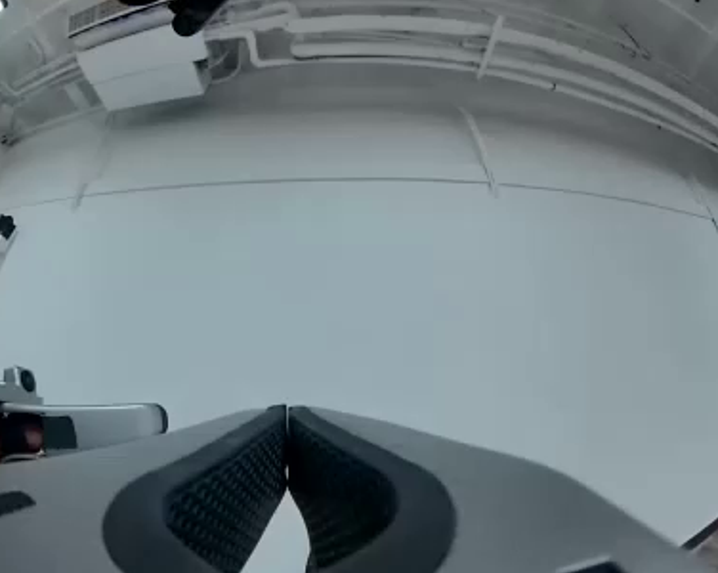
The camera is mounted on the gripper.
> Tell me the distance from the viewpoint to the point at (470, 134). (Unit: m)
1.667
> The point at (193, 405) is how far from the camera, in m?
0.961
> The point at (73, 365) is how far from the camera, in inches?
36.0
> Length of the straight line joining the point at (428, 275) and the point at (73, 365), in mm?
1702
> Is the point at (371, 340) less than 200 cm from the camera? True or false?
True.
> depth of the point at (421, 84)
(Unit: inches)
73.3
